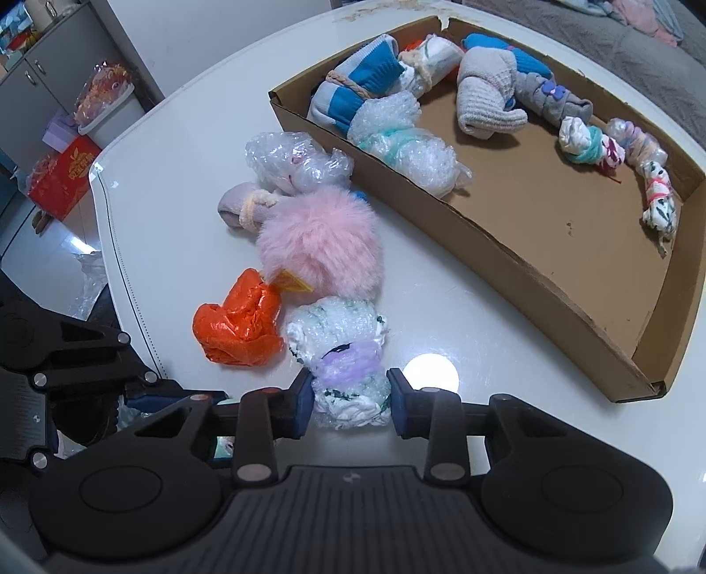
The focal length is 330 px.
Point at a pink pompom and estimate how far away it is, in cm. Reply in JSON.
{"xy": [324, 239], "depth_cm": 13.4}
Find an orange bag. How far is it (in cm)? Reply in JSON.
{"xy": [236, 331], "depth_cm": 13.8}
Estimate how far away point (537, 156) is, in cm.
19.1
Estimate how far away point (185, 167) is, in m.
0.237
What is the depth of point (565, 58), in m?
0.246
